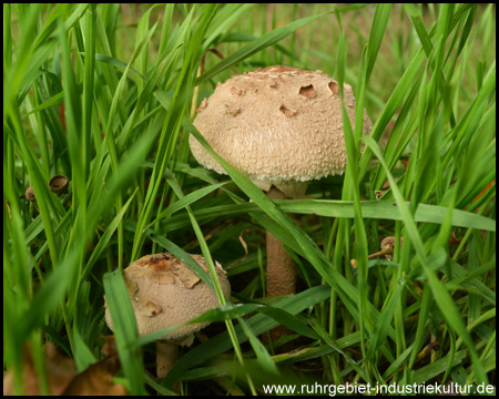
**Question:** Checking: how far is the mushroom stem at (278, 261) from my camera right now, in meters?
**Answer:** Along the camera's viewing axis, the mushroom stem at (278, 261) is 0.392 meters out.

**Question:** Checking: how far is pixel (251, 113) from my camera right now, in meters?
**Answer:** Along the camera's viewing axis, pixel (251, 113) is 0.351 meters out.

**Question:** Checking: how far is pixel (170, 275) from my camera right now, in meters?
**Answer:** Along the camera's viewing axis, pixel (170, 275) is 0.329 meters out.

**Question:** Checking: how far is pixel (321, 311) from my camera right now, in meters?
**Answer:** Along the camera's viewing axis, pixel (321, 311) is 0.363 meters out.

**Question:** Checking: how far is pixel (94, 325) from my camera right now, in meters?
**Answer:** Along the camera's viewing axis, pixel (94, 325) is 0.338 meters out.

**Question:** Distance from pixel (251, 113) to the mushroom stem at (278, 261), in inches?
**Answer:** The distance separating the mushroom stem at (278, 261) and pixel (251, 113) is roughly 3.5 inches.

